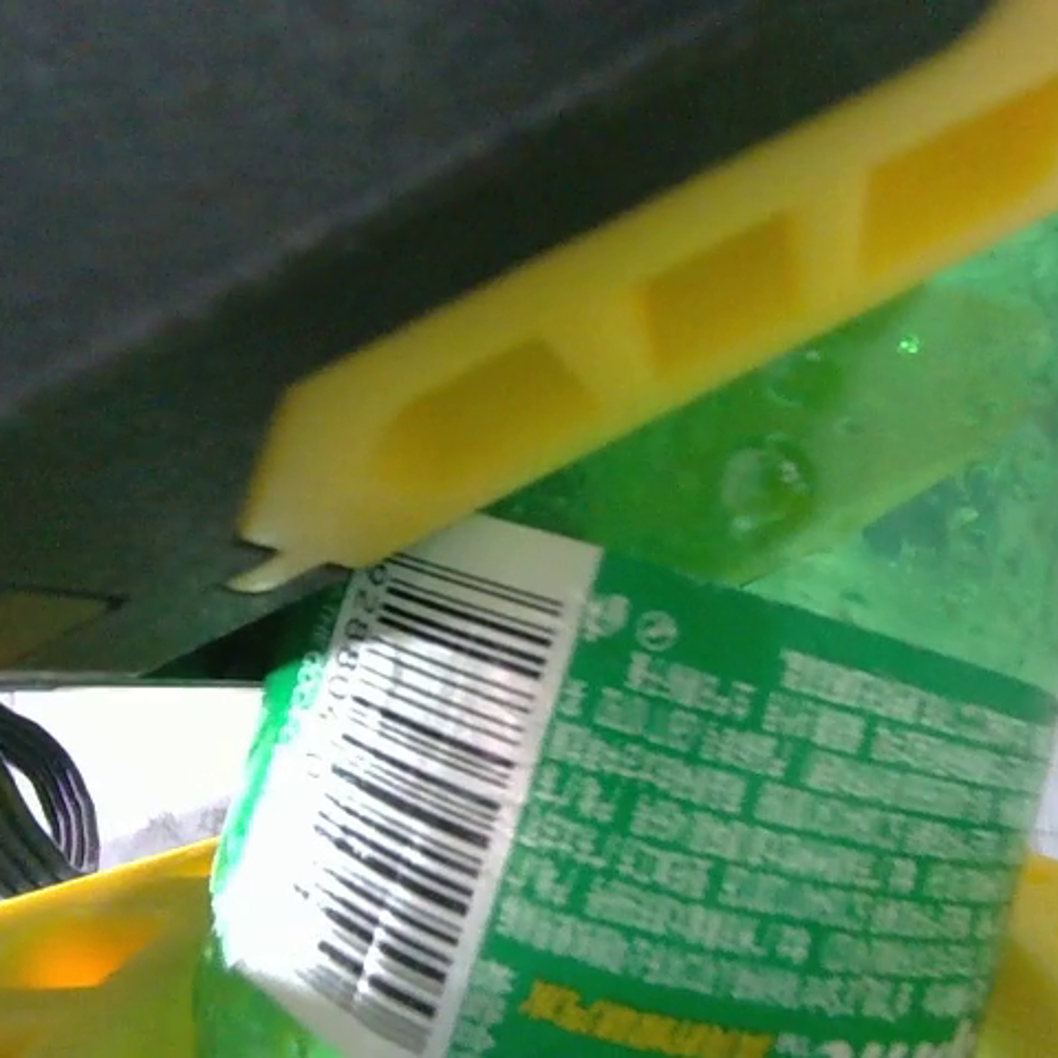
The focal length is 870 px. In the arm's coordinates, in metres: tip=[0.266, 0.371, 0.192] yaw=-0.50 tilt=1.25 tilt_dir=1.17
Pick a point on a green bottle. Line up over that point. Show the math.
Green bottle: at (589, 803)
Going straight down, the gripper lands at: (611, 871)
Gap right in the image ~ 0.010 m (as if seen from straight overhead; perspective puts the point's pixel left of the landing spot)
Gap up in the image ~ -0.015 m (as if seen from straight overhead; perspective puts the point's pixel above the landing spot)
Image right, in the arm's axes = (cos(yaw), sin(yaw)) = (cos(-0.50), sin(-0.50)) = (0.878, -0.479)
Image up, in the arm's axes = (-sin(yaw), cos(yaw)) = (0.479, 0.878)
Move = gap right * image right + gap up * image up = 0.010 * (0.878, -0.479) + (-0.015) * (0.479, 0.878) = (0.002, -0.018) m
Target = tip + move = (0.266, 0.371) + (0.002, -0.018) = (0.268, 0.353) m
Distance to move = sqrt(0.002**2 + (-0.018)**2) = 0.018 m
Lined up before the move (within 0.02 m)? 0.018 < 0.02, so yes
